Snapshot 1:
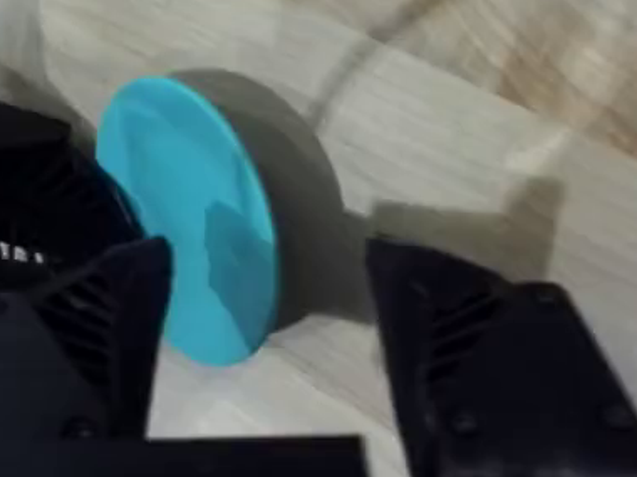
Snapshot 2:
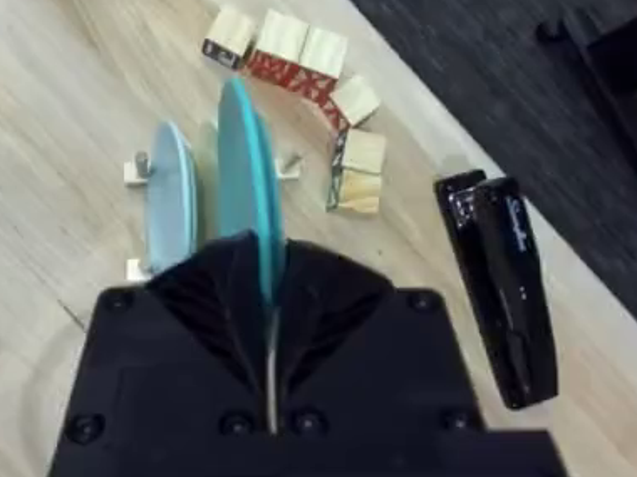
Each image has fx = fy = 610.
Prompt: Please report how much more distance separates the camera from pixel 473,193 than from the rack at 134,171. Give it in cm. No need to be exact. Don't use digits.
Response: Seven centimetres

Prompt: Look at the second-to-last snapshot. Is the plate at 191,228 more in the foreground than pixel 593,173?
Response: No

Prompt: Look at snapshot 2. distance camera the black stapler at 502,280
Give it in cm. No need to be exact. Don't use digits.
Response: Forty-six centimetres

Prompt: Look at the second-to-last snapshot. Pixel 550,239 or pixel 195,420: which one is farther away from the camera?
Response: Pixel 195,420

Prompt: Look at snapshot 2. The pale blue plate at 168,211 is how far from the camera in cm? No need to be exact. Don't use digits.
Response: Thirty-seven centimetres

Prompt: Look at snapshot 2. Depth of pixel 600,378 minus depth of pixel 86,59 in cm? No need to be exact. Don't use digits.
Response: Nine centimetres

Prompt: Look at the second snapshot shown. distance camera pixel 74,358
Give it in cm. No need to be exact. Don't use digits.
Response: Forty-one centimetres

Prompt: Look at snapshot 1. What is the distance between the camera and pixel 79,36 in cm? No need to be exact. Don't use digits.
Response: Twenty-five centimetres

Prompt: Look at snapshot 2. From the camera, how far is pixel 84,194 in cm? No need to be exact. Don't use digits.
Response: Forty-two centimetres

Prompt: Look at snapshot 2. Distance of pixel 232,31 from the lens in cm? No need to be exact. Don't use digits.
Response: Forty-three centimetres

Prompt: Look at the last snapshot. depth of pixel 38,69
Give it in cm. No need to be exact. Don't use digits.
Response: Forty-two centimetres

